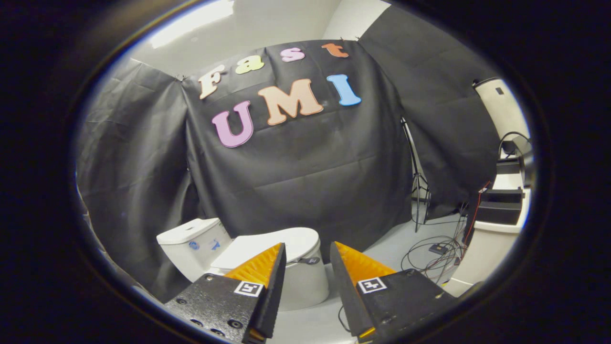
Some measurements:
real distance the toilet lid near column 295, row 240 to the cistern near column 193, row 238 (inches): 13.3
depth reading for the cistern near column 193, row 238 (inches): 12.8
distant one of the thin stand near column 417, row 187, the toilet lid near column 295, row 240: thin stand
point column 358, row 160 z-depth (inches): 33.7
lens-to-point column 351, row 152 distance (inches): 33.7
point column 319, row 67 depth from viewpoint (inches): 33.9
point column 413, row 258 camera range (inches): 21.9
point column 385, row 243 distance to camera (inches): 32.8
